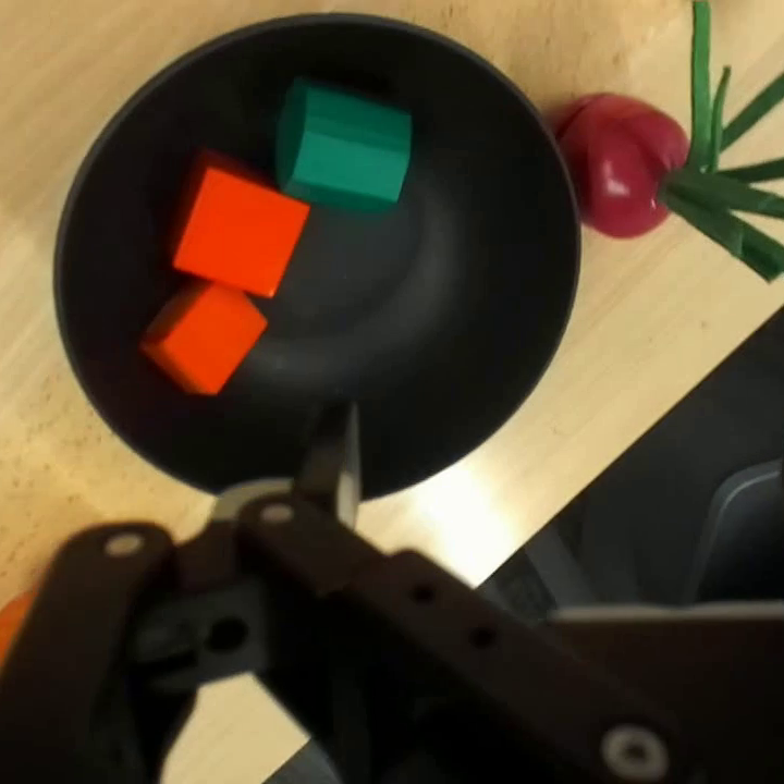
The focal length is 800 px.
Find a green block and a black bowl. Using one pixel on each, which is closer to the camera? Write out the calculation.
Green block: at (342, 147), depth ≈ 26.1 cm
Black bowl: at (462, 261), depth ≈ 31.9 cm
Depths: 26.1 < 31.9
Answer: green block
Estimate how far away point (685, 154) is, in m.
0.293
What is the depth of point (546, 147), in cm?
25.7
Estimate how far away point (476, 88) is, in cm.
25.2
